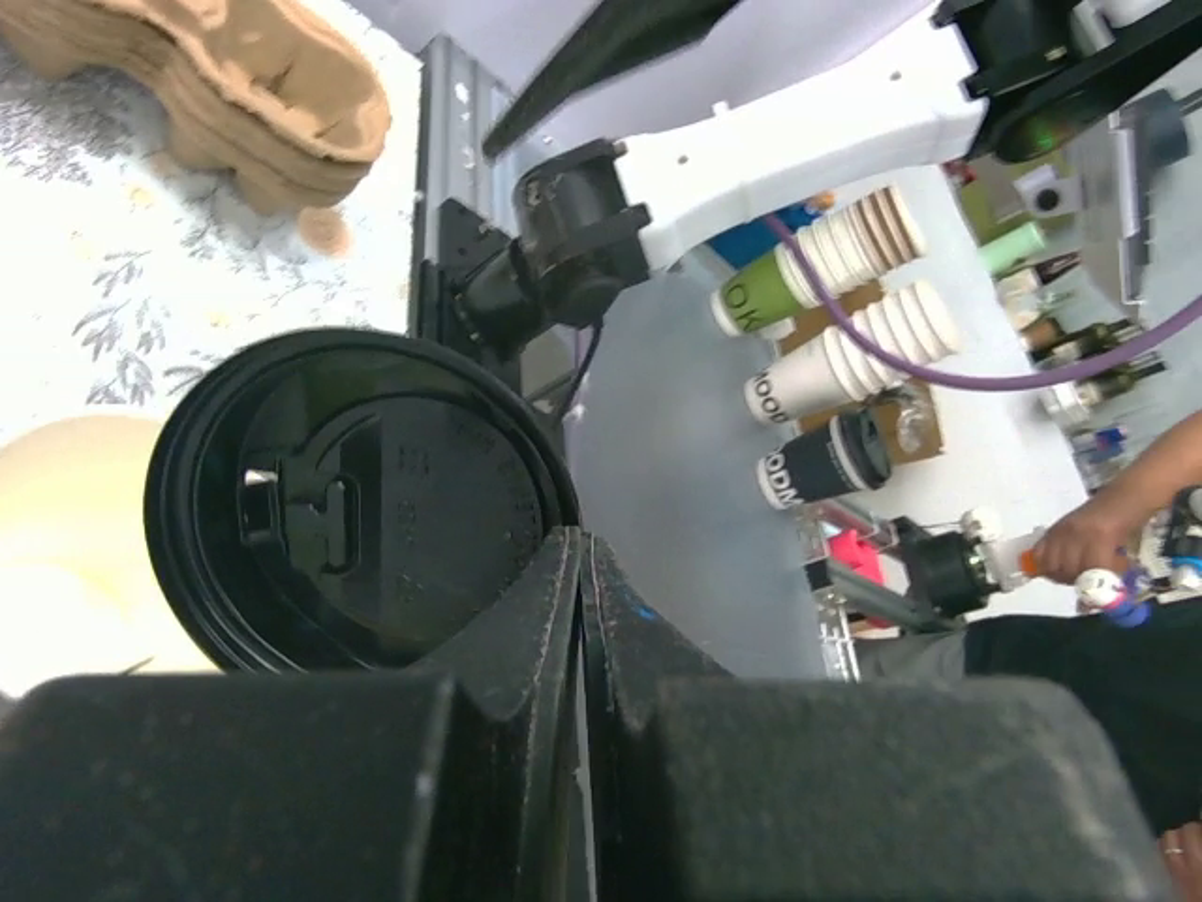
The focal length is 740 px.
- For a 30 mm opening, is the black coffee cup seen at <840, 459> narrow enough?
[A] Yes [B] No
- B
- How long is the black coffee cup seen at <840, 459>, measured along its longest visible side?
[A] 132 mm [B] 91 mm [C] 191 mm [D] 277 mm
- A
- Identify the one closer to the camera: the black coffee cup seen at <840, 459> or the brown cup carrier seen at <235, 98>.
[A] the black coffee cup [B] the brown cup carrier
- B
